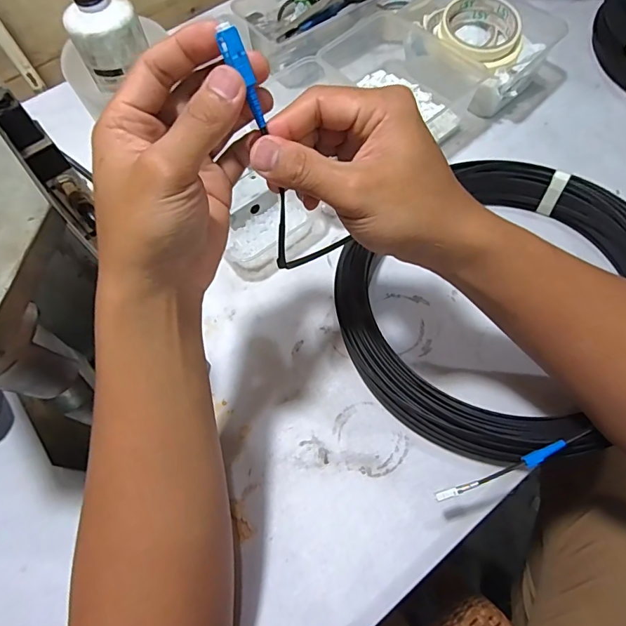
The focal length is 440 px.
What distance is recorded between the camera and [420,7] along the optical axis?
56.0 cm

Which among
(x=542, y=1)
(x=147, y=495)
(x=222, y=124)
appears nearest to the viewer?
(x=222, y=124)

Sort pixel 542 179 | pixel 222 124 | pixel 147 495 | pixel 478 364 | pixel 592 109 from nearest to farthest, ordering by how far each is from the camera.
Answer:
pixel 222 124, pixel 147 495, pixel 478 364, pixel 542 179, pixel 592 109

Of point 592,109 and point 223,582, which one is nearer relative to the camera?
point 223,582

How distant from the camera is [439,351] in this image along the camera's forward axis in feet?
1.325

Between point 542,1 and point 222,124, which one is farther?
point 542,1

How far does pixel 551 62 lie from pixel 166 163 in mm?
592

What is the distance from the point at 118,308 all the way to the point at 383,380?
0.224 m

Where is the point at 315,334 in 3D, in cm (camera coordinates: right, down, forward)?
(0.3, 2.1, 42.6)

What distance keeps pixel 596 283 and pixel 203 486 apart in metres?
0.266

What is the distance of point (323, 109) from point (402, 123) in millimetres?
42

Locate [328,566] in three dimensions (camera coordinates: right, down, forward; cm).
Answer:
(1.3, 19.4, 33.1)

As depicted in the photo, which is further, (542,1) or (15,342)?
(542,1)

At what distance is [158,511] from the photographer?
0.789 ft

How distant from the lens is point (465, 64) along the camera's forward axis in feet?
1.572

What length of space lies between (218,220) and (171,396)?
109 millimetres

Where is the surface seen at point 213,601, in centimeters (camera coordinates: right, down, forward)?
(-5.9, 17.4, 26.3)

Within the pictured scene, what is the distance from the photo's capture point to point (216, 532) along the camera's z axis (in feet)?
0.905

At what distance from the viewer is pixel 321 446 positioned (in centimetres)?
37.5

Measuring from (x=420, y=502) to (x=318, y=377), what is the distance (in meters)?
0.137

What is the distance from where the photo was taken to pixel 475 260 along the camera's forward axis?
250mm

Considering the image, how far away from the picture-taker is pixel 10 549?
35.1 cm

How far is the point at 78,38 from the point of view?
0.442 meters
